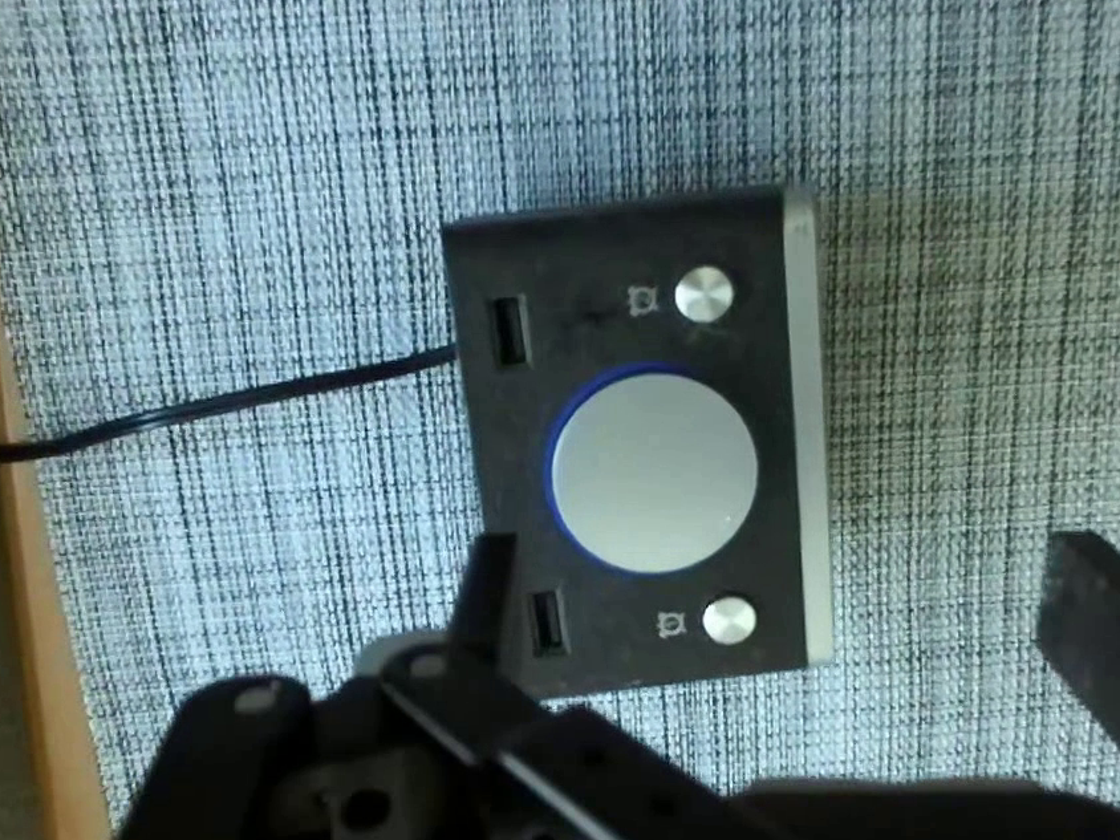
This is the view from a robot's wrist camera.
the depth at the round button near x=652, y=463 in mm? Leave out the unit.
176
How much jaw opening does the round button near x=652, y=463 require in mm? Leave out the unit.
38
